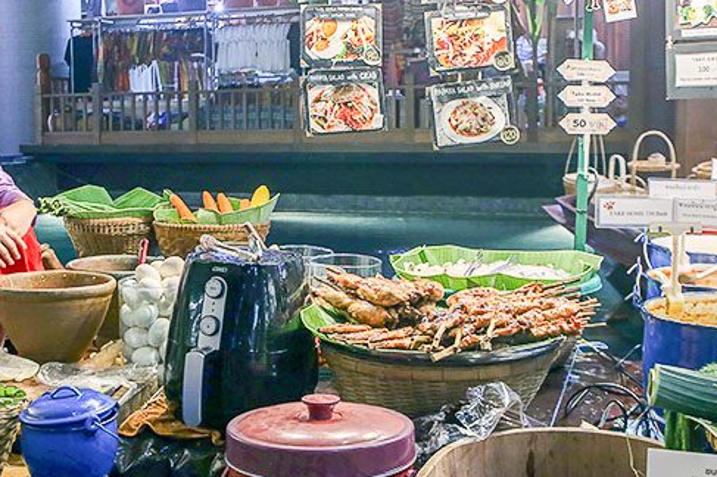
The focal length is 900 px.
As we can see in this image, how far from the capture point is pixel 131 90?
44.6 ft

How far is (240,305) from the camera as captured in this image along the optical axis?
7.73 ft

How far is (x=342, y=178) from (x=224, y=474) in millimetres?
10031

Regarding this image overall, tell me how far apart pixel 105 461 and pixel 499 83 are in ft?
12.2

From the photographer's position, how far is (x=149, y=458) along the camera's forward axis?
228 cm

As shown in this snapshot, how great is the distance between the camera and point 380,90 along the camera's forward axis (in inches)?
219

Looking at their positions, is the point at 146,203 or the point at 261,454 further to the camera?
the point at 146,203

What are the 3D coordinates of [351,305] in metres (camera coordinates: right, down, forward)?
(-0.02, 0.19, 2.59)

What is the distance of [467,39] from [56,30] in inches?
368

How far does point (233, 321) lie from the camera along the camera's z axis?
2.36 m

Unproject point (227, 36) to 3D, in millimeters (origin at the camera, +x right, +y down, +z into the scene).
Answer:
(-2015, -3113, 13599)

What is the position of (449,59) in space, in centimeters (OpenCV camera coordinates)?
(53, -104, 522)

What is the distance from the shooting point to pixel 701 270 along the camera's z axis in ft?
8.92

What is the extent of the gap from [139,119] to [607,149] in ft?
20.6

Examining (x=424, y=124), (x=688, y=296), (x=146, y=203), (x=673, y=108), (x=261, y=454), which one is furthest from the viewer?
(x=424, y=124)

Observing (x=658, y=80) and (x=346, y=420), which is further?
(x=658, y=80)

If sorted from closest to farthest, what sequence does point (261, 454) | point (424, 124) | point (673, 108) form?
point (261, 454) < point (673, 108) < point (424, 124)

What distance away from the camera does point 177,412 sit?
2542 mm

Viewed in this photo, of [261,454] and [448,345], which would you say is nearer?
[261,454]

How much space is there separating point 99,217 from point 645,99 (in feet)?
20.7

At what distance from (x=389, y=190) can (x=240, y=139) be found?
2.06 meters

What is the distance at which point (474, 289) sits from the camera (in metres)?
2.93

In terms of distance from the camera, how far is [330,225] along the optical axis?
10980 millimetres
